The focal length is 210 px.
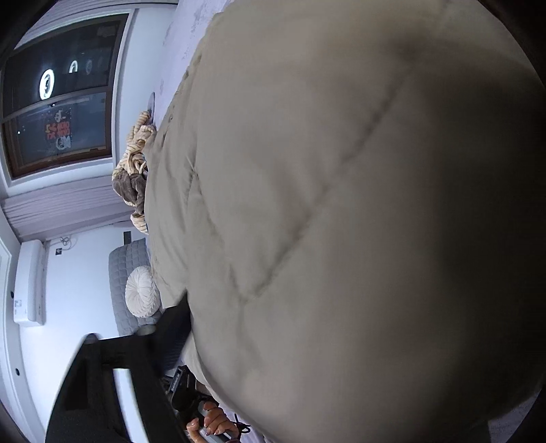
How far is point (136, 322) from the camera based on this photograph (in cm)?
118.6

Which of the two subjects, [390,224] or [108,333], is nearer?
[390,224]

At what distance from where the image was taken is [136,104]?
1.193m

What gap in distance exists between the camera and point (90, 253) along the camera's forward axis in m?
1.548

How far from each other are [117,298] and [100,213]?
961 mm

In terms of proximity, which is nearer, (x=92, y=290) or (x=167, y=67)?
(x=167, y=67)

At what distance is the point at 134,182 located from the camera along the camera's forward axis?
64.9 centimetres

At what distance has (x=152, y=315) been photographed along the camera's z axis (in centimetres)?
119.4

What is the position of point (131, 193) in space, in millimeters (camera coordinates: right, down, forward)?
(-503, -142, 657)

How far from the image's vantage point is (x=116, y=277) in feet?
4.501

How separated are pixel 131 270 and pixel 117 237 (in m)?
0.678

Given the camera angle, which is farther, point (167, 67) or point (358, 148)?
point (167, 67)

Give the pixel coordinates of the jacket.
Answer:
[341, 221]

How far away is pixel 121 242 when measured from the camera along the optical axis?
71.14 inches

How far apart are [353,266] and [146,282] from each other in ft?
4.667

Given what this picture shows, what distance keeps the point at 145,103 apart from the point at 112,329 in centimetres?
183.3

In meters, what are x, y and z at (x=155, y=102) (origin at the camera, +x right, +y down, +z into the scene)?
(-0.585, -0.676, 0.833)

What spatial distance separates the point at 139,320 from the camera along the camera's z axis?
3.929ft

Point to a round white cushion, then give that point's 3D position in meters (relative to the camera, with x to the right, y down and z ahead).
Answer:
(141, 291), at (-0.822, 0.393, 1.159)
